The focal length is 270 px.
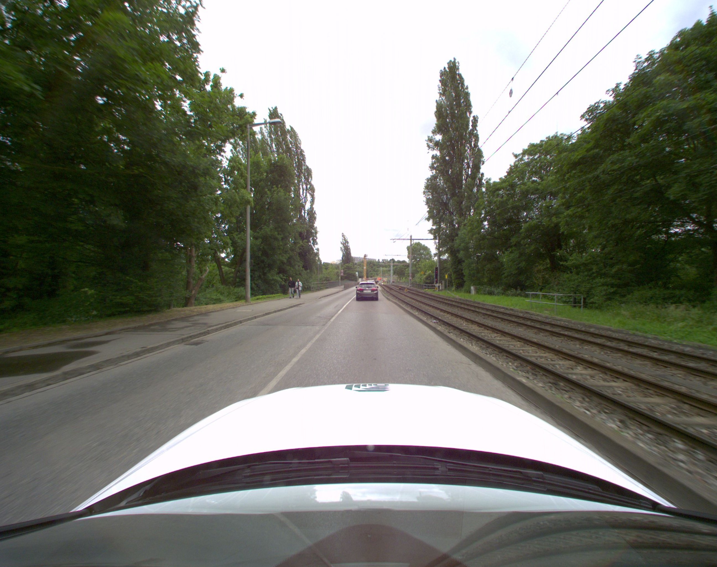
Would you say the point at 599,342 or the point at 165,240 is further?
the point at 165,240

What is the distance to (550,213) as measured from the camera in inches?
768

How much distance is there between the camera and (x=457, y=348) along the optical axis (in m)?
5.97

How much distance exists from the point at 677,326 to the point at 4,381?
1707cm

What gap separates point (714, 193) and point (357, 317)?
49.7 feet

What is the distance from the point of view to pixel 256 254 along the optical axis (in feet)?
83.4

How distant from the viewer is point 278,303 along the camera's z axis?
17214 millimetres

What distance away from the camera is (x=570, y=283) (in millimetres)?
18564

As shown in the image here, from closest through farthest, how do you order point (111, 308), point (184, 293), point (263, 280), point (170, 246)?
1. point (111, 308)
2. point (170, 246)
3. point (184, 293)
4. point (263, 280)

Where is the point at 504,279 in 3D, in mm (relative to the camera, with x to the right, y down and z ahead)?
(14640, -249, 27775)

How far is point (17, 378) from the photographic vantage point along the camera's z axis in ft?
13.5

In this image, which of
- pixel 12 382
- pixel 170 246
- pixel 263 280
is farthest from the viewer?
pixel 263 280

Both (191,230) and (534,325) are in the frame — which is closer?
(191,230)

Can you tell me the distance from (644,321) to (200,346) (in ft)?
51.0

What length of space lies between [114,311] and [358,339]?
9307mm

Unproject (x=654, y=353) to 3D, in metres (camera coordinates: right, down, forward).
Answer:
(8.24, 1.99, 7.59)

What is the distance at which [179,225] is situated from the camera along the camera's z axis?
884cm

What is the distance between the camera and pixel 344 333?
317 inches

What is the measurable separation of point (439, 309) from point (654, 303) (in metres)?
10.4

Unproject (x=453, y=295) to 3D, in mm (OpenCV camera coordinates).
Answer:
(9684, 1427, 28948)

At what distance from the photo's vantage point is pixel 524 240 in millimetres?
22281

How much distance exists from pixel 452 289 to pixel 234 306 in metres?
31.5
